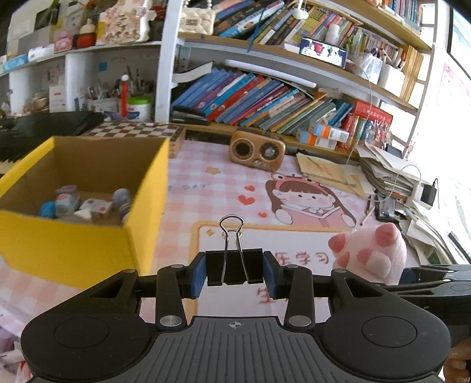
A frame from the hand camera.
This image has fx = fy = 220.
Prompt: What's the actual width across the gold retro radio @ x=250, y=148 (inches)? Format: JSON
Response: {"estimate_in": 3.7}

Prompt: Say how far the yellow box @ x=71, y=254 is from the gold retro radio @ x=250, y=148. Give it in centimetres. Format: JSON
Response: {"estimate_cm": 45.6}

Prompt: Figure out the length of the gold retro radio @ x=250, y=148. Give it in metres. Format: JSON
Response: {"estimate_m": 0.136}

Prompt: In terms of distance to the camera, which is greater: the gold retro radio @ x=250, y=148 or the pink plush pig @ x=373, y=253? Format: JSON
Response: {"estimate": "gold retro radio"}

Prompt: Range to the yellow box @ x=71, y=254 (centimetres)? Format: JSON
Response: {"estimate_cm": 17.1}

